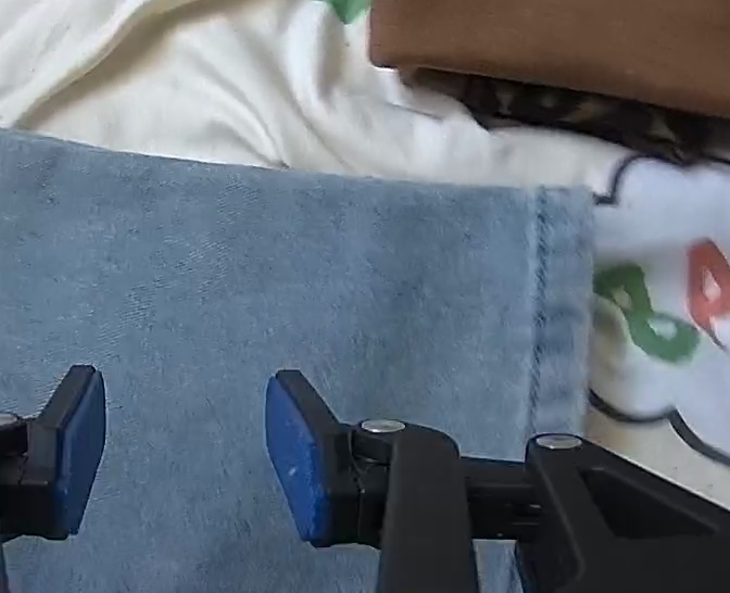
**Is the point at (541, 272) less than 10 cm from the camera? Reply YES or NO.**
NO

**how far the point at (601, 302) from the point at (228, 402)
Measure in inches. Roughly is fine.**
distance from the point at (601, 302) to the point at (228, 402) is roughly 5 in

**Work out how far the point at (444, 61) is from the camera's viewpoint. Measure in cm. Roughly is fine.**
In this image, the depth of the point at (444, 61) is roughly 27 cm.

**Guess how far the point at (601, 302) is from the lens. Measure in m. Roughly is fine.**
The range from the camera to the point at (601, 302) is 0.26 m.

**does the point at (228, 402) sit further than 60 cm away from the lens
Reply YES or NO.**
NO

